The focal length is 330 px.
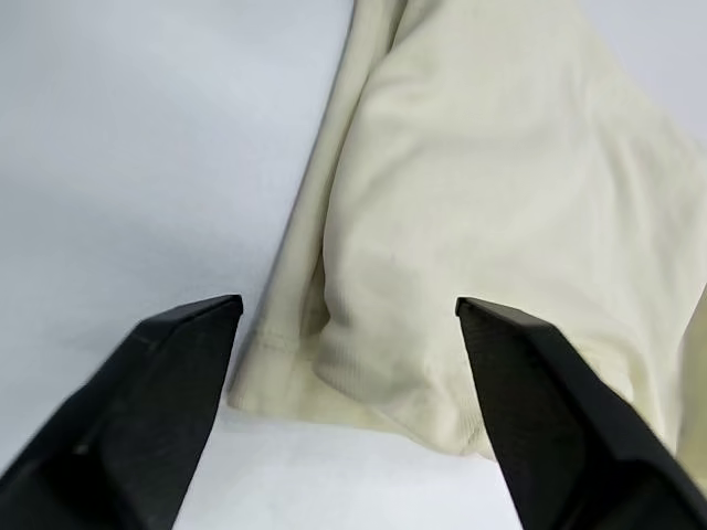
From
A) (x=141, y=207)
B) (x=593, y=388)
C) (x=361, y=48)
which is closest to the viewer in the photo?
(x=593, y=388)

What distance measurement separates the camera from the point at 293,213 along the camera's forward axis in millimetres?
118

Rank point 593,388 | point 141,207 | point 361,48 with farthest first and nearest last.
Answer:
point 361,48, point 141,207, point 593,388

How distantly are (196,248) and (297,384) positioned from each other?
5.5cm

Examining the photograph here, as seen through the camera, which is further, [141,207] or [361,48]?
[361,48]

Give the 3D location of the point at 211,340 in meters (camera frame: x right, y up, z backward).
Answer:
(-0.034, -0.013, -0.080)

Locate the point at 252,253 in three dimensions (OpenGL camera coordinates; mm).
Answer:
(-34, 10, -112)

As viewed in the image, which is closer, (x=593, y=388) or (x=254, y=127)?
(x=593, y=388)

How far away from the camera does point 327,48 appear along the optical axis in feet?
0.42

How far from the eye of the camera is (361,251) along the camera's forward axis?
4.51 inches

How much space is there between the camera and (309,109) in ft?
0.41

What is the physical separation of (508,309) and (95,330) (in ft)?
0.37

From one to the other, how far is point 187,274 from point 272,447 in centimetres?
6.4

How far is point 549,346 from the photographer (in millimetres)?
63

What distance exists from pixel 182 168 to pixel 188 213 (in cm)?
1.4

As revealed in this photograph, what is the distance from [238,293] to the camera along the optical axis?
0.11m

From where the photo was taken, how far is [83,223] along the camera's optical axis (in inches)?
3.69

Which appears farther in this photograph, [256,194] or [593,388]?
[256,194]

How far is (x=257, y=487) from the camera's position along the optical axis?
113 millimetres

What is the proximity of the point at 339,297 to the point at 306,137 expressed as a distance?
0.201 feet

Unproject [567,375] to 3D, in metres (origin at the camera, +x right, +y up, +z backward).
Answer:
(0.037, -0.016, -0.058)

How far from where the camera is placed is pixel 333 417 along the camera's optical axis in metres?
0.12

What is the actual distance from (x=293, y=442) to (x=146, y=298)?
0.221ft
